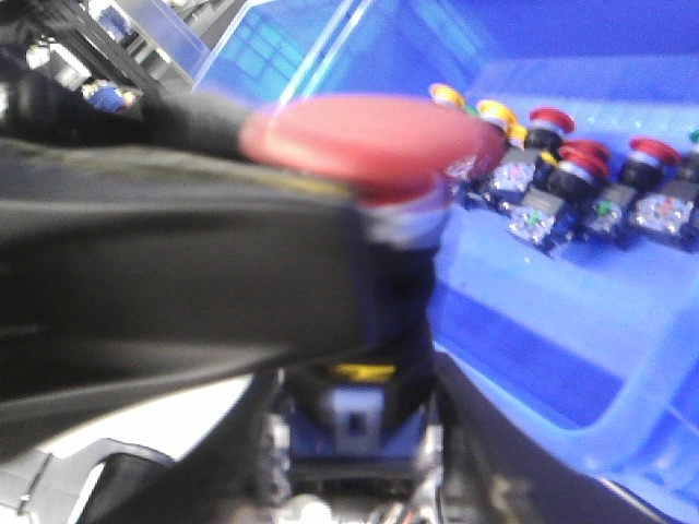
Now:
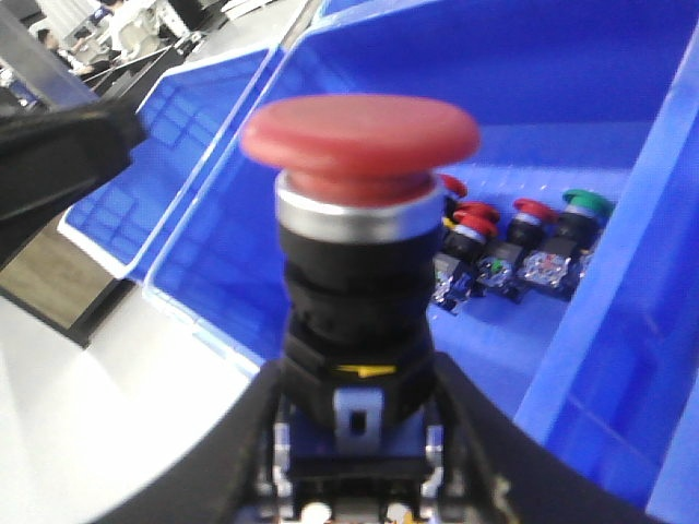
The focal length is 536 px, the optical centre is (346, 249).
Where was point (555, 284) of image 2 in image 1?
[673, 231]
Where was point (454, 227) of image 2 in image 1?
[559, 164]
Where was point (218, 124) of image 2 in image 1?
[303, 56]
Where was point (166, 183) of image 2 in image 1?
hidden
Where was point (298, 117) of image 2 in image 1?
moved
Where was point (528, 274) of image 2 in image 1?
[641, 219]
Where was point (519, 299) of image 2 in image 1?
[627, 245]
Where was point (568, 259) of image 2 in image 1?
[690, 204]
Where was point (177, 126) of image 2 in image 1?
[262, 56]
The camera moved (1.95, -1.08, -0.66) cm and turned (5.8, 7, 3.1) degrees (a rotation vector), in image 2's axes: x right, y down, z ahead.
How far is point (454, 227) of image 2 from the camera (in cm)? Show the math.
Same point in image 1: (559, 164)
Lens distortion: small
Corrected for the turn = (559, 164) rotated by (-5.8, -7, -3.1) degrees = (481, 212)
Shift in x = 481 - 454 = 27 px
Pixels from centre = 481 - 346 = 135 px
Depth = (focal length * move right - pixels from centre * move ahead) / shift = (536 * 1.95 - 135 * (-0.66)) / 27 = (1045.2 - (-89.1)) / 27 = 1134.3 / 27 = 42.0 cm
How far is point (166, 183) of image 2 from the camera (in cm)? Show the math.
Same point in image 1: hidden, so can't triangulate
Estimated depth: about 94.4 cm
